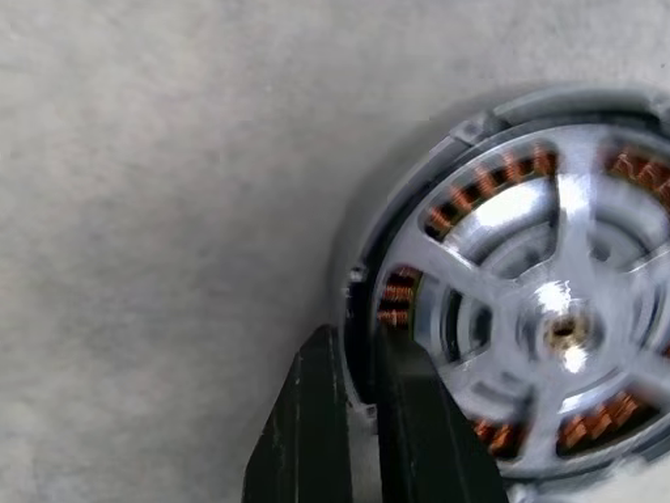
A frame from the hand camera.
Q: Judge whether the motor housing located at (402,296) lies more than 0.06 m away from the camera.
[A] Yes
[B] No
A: [A]
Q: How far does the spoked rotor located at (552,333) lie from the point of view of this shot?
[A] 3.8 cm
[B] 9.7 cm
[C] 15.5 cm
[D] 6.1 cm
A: [B]
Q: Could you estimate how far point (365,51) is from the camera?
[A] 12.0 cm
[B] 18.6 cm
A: [A]
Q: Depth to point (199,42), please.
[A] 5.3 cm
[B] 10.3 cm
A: [B]
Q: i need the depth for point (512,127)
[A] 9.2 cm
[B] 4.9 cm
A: [A]
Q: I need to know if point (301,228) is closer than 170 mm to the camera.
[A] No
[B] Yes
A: [B]
